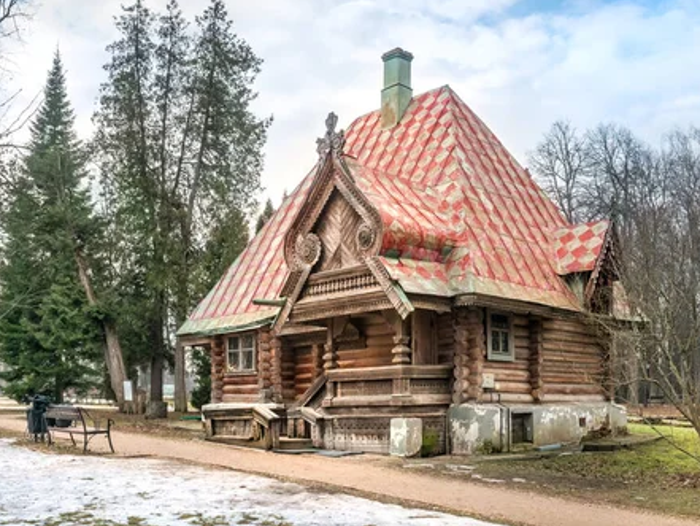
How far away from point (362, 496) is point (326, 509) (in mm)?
1436

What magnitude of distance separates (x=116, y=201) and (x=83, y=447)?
50.4 feet

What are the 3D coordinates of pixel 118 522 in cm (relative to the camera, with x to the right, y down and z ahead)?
(-242, 270, 848)

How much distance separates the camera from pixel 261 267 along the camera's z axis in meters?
24.6

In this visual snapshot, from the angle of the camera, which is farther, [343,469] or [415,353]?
[415,353]

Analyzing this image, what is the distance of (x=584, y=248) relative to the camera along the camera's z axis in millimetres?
20197

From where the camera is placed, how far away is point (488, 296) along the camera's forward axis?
54.8 ft

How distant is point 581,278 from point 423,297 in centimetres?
550

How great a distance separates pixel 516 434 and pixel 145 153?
688 inches

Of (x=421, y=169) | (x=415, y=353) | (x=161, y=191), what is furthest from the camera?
(x=161, y=191)

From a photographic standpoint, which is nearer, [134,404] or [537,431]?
[537,431]

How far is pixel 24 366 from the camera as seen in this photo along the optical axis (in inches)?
1294

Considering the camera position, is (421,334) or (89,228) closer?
(421,334)

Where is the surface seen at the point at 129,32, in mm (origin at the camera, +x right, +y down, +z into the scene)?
(-8124, -8478, 29845)

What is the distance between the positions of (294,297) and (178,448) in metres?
4.13

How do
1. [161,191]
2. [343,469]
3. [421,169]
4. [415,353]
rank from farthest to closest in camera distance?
[161,191] → [421,169] → [415,353] → [343,469]

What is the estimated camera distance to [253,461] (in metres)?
15.2

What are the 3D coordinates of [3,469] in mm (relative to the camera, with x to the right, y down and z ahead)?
(-5436, 3242, 12784)

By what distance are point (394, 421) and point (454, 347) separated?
2162 millimetres

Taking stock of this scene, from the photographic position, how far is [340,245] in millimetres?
17767

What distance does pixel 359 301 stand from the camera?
55.1 feet

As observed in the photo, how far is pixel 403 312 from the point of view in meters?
15.7

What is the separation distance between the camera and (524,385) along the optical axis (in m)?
18.6
